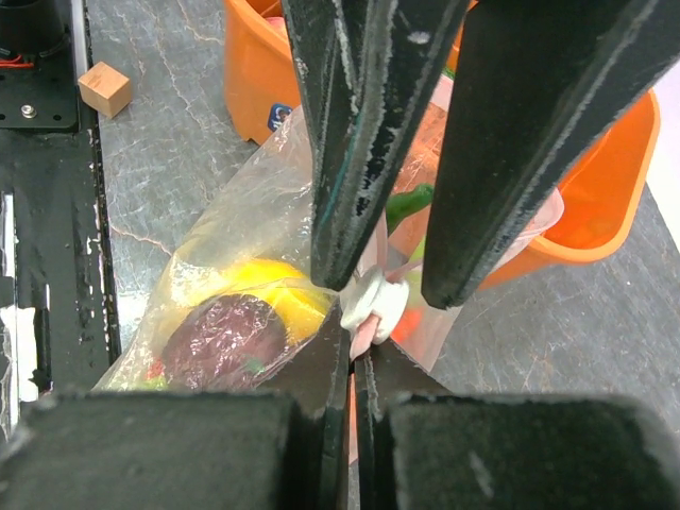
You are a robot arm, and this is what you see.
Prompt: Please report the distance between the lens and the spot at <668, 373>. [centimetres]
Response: Roughly 53.3 centimetres from the viewpoint.

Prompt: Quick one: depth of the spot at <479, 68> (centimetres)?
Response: Its depth is about 9.6 centimetres.

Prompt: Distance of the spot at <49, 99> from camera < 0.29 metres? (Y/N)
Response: N

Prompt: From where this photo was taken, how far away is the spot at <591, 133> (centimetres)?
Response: 7.5 centimetres.

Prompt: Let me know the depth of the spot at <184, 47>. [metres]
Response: It's roughly 0.484 metres from the lens.

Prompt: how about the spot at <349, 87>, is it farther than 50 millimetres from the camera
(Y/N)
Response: Y

